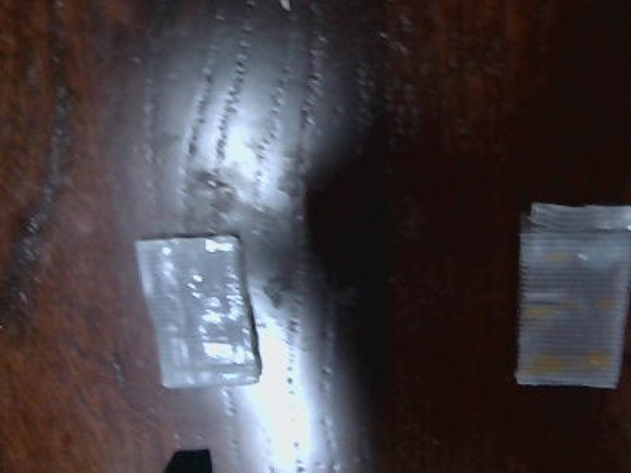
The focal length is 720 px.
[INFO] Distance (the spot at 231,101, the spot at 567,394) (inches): 5.5
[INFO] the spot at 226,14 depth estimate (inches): 8.1
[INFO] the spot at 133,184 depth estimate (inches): 8.8
